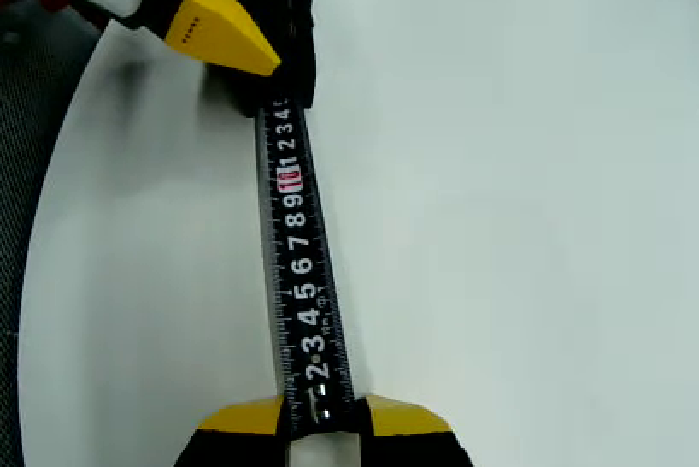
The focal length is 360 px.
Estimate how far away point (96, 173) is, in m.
0.184
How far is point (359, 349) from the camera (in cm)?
13.6
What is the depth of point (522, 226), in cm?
15.2
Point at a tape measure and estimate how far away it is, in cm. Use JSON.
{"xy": [310, 346], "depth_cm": 12.1}
